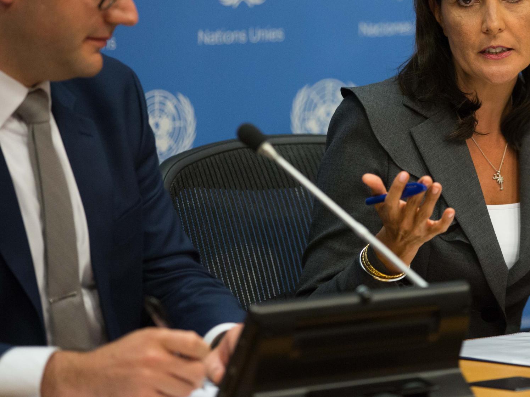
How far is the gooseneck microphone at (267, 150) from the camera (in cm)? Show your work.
Edge pixels: (240, 124), (419, 287)
Real size across the line of sight: about 24.9 cm
Size in pixels = sqrt((419 - 240)^2 + (287 - 124)^2) = 242 px
Focal length: about 5260 px
Depth = focal length * real size / size in pixels = 5260 * 24.9 / 242 = 541.2 cm
